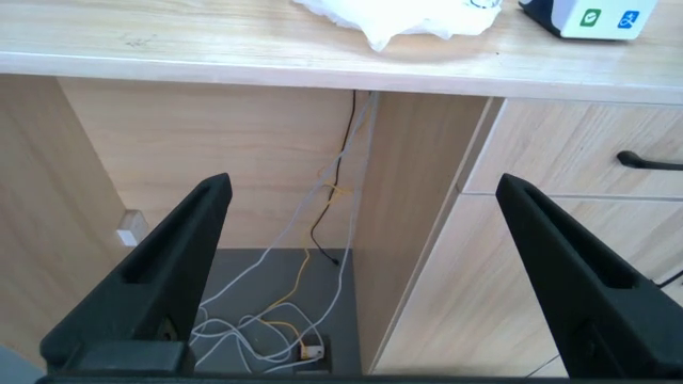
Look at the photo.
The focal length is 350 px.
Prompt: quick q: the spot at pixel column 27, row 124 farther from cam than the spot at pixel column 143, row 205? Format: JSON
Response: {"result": false}

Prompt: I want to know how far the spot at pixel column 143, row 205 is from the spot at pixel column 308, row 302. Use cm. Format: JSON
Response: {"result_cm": 58.4}

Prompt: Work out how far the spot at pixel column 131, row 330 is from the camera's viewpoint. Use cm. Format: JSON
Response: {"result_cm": 6.9}

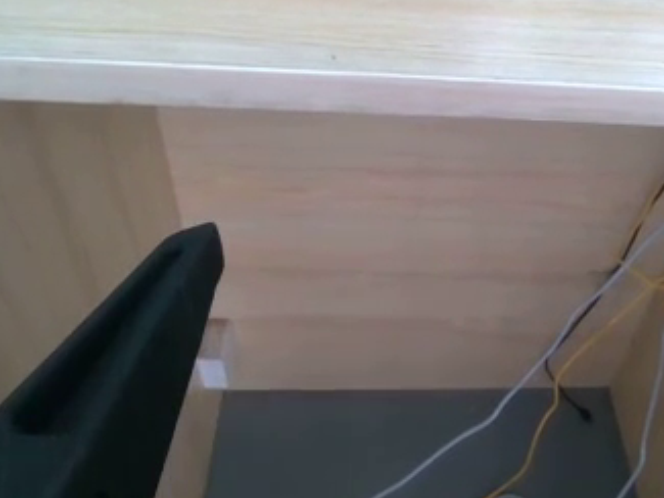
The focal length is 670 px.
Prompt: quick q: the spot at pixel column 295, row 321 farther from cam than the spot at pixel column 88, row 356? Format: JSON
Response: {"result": true}

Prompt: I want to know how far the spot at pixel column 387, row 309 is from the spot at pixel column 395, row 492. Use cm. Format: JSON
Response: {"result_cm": 29.8}

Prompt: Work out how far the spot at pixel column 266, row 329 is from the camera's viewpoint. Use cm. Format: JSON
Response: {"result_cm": 108.9}

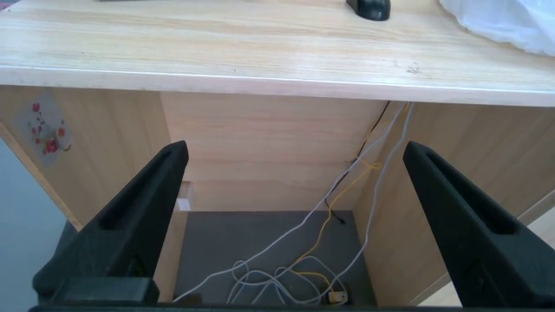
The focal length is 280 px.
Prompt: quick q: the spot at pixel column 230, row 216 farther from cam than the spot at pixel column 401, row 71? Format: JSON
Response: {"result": true}

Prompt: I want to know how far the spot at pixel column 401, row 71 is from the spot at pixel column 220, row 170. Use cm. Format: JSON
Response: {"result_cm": 77.6}

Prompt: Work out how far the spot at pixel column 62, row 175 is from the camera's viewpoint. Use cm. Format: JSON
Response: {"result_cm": 39.5}

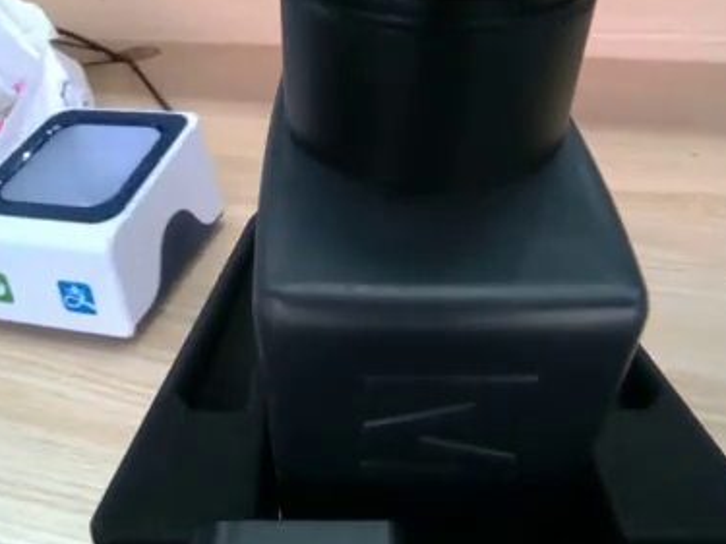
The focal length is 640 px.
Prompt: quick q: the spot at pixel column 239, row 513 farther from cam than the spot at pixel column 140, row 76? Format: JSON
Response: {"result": false}

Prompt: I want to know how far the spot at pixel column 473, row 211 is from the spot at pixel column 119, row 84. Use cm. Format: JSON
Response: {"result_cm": 56.2}

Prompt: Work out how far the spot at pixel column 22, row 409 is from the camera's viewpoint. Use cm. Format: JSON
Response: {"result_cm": 27.2}

